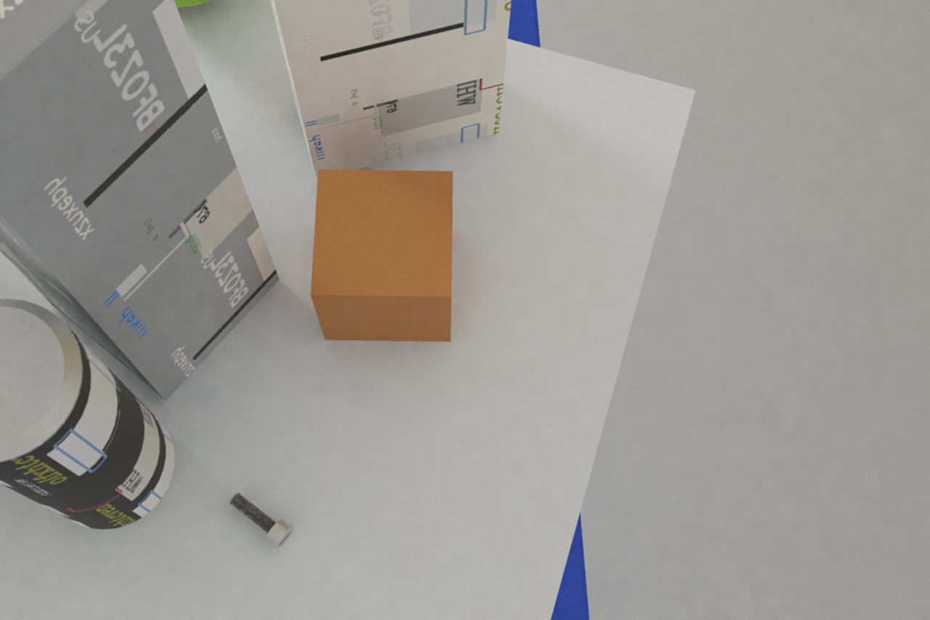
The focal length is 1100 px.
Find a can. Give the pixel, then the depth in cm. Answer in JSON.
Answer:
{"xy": [74, 426], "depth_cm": 34.3}

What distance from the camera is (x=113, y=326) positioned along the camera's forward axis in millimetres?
389

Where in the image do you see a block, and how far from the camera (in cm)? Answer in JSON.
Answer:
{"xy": [383, 255], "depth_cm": 43.7}

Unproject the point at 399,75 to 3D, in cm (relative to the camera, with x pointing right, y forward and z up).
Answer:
(-2.7, 44.8, 9.6)

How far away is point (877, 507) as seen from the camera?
1.21 meters

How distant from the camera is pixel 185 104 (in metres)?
0.34

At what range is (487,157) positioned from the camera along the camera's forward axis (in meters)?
0.52

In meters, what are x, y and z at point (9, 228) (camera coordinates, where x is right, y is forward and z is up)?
(-0.129, 0.311, 0.023)

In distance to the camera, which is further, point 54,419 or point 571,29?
point 571,29

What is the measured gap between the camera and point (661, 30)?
4.660 feet

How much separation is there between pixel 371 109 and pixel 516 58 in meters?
0.10

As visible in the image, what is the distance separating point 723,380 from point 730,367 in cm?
1.8

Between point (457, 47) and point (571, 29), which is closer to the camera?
point (457, 47)

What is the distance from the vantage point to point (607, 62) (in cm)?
140.2

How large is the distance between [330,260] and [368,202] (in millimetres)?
29

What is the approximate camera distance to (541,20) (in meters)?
1.42

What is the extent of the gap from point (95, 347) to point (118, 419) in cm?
11.1

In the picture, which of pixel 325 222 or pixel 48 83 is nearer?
pixel 48 83

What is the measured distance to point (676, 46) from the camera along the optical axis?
1413mm
